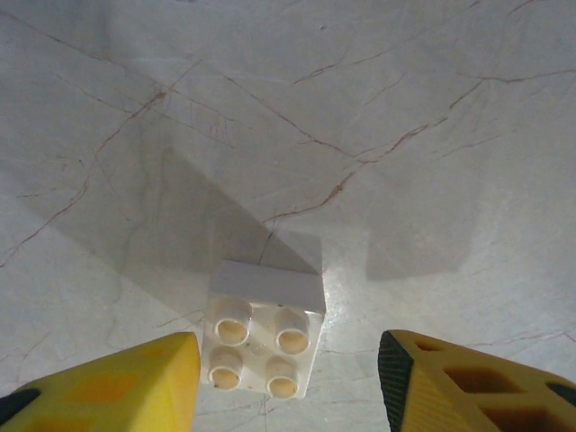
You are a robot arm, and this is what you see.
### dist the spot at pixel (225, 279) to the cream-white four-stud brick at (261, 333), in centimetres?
1.8 centimetres

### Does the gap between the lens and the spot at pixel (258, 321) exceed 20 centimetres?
No

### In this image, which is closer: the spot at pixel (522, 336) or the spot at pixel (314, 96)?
The spot at pixel (314, 96)

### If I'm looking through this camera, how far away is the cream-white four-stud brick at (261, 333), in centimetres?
9.4 centimetres

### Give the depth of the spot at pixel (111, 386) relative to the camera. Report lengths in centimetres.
6.9 centimetres

